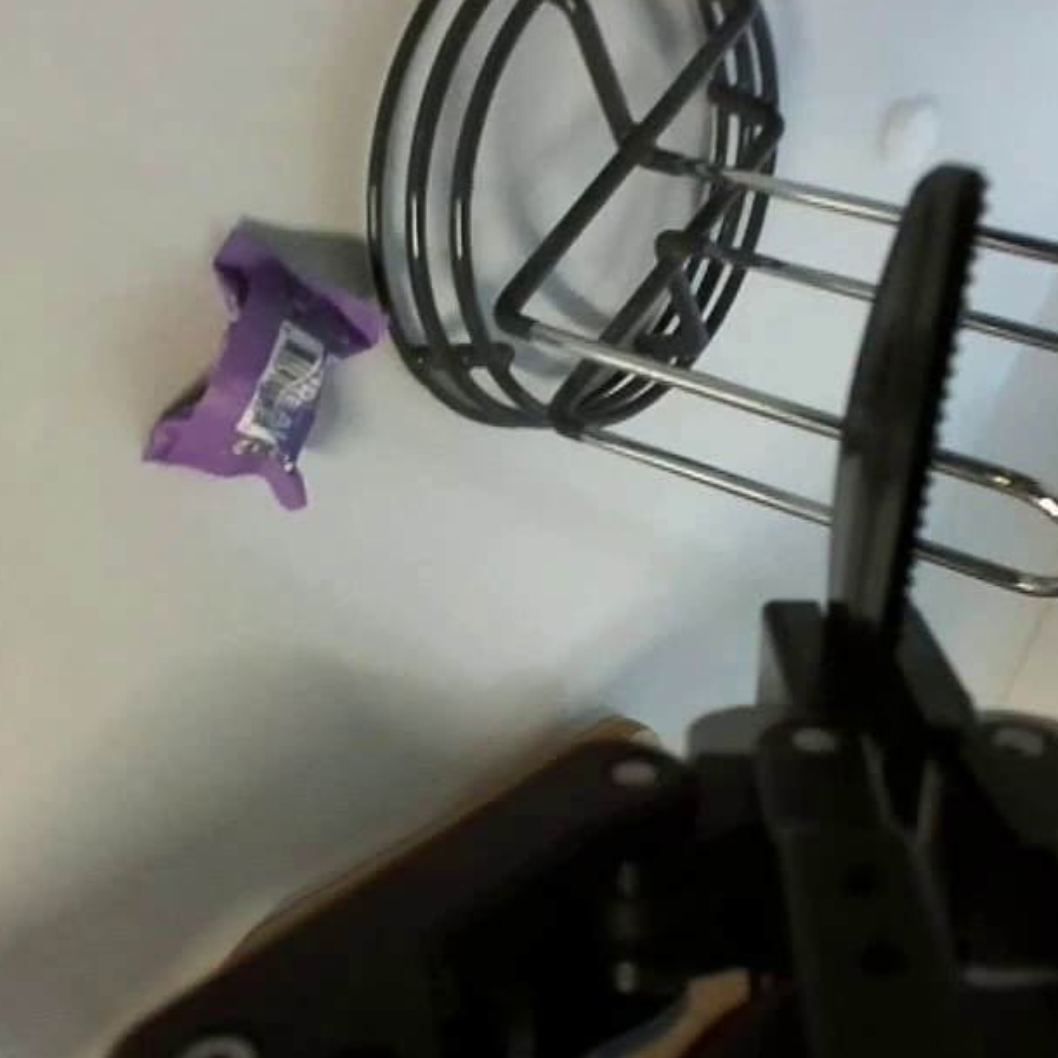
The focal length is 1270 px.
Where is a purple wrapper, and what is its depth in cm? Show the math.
Pixel: (231, 432)
Edge pixels: (218, 474), (306, 279)
Span in pixels = sqrt((306 - 218)**2 + (474 - 279)**2) = 214 px
Real span ~ 5.7 cm
Depth = focal length * real span / span in pixels = 1270 * 5.7 / 214 = 33.8 cm
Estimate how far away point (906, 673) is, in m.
0.148
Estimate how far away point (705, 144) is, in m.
0.463
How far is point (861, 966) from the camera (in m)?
0.088
